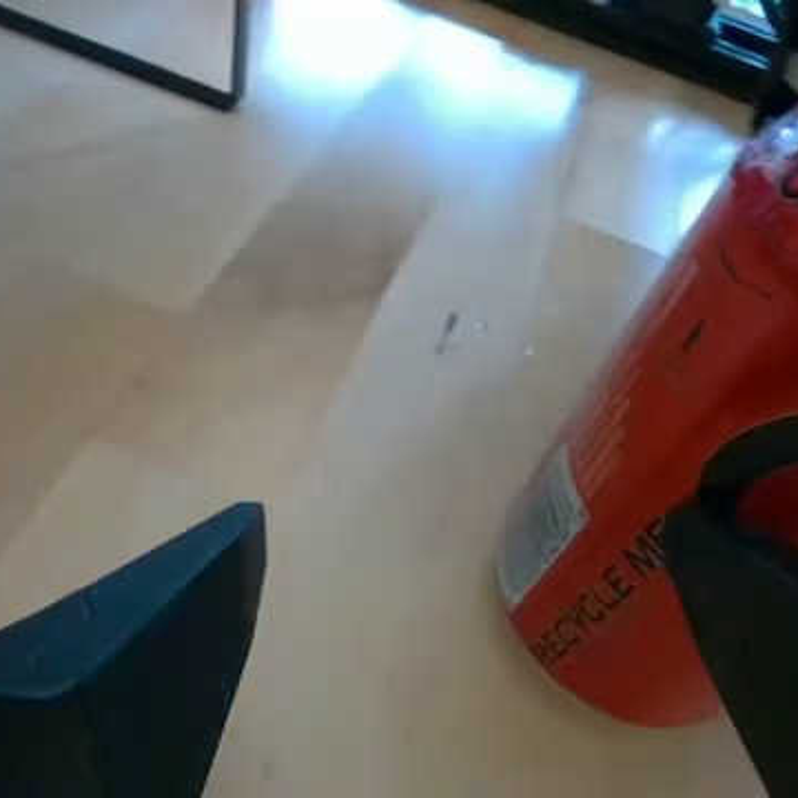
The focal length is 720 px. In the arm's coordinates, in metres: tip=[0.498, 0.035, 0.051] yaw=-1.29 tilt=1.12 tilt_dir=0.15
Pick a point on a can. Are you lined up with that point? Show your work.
Can: pixel (732, 377)
Going straight down, the gripper lands at: (391, 669)
Error right in the image ≈ 0.026 m
Error up in the image ≈ 0.007 m
Image right, in the arm's axes = (cos(yaw), sin(yaw)) = (cos(-1.29), sin(-1.29)) = (0.277, -0.961)
Image up, in the arm's axes = (-sin(yaw), cos(yaw)) = (0.961, 0.277)
Move = error right · image right + error up · image up = 0.026 · (0.277, -0.961) + 0.007 · (0.961, 0.277) = (0.014, -0.023) m
Target = tip + move = (0.498, 0.035) + (0.014, -0.023) = (0.512, 0.012) m
Distance to move = √(0.014² + (-0.023)²) = 0.027 m
Lined up (within 0.02 m)? 0.027 ≥ 0.02, so no
